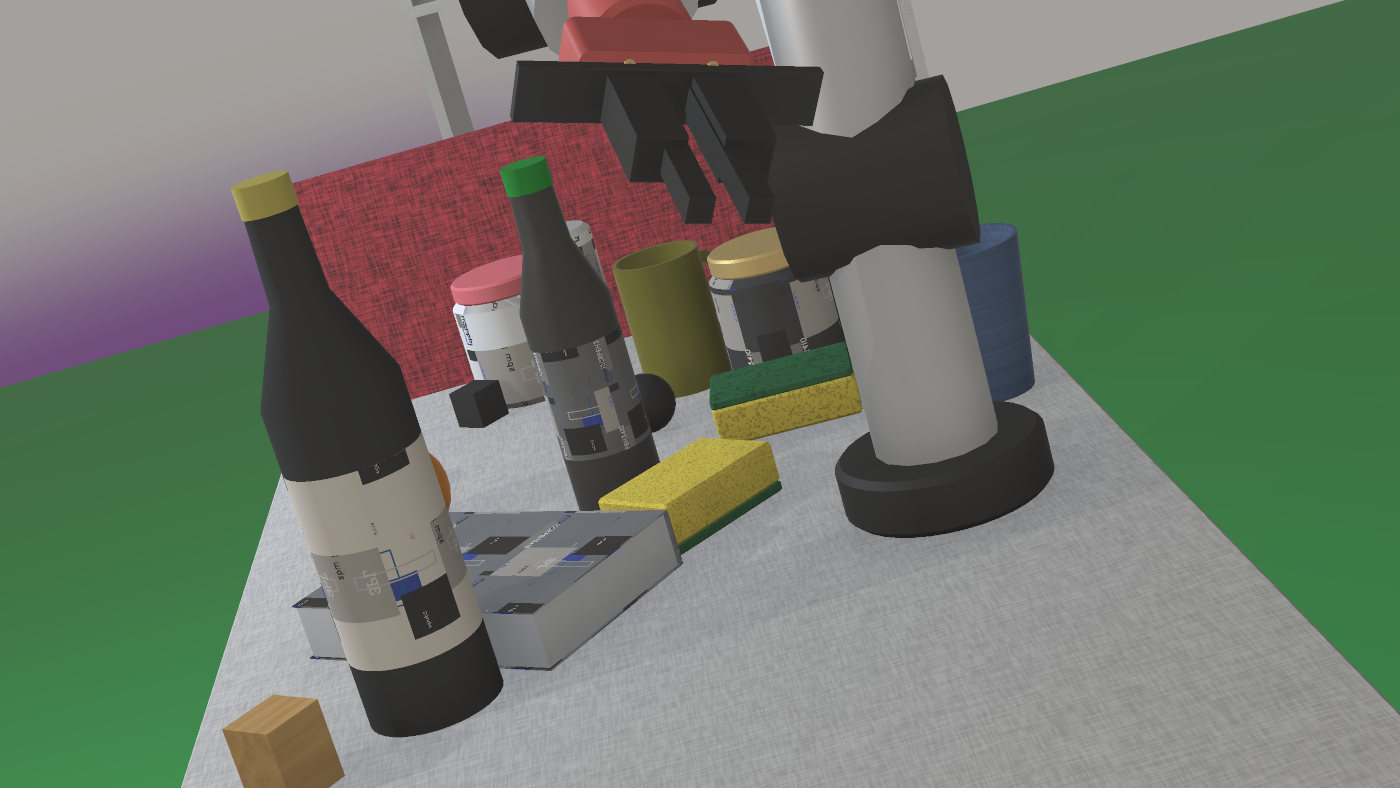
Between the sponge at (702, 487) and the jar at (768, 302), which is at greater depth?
jar
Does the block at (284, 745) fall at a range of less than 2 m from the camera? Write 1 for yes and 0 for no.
1
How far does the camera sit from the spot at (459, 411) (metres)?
1.65
